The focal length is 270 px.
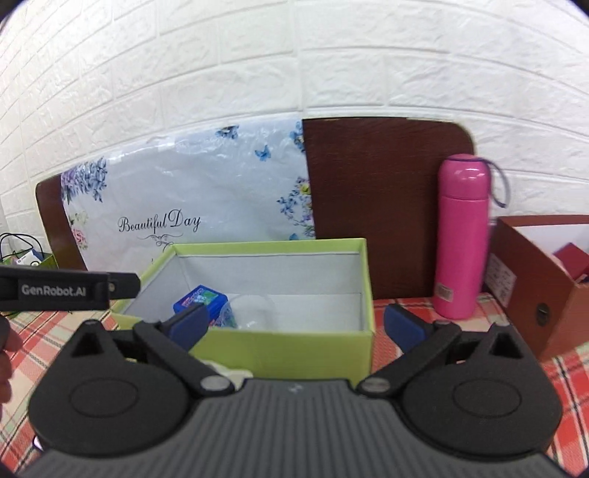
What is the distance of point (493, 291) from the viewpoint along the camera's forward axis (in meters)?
0.32

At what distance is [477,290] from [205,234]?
373 mm

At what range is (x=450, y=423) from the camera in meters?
0.04

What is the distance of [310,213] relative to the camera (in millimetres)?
341

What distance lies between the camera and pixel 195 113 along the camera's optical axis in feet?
1.08

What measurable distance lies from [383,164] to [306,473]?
0.32 m

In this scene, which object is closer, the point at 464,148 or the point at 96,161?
the point at 464,148

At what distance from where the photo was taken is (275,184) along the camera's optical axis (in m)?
0.33

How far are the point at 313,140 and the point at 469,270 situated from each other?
9.42 inches

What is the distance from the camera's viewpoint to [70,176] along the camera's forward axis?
14.98 inches

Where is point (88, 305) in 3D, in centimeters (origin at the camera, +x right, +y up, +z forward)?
(-10.1, -3.2, 10.2)

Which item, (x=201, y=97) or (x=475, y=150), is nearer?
(x=475, y=150)

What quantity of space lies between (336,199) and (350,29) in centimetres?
22.0

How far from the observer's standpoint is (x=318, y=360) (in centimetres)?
22.0

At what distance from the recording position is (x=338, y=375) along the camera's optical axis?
0.23 metres

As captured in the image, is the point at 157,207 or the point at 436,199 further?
the point at 157,207

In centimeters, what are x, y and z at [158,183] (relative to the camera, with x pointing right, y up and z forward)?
(-19.9, 8.2, 35.5)

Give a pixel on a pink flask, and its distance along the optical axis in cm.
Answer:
(462,239), 26.6 cm

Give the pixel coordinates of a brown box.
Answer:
[534, 294]
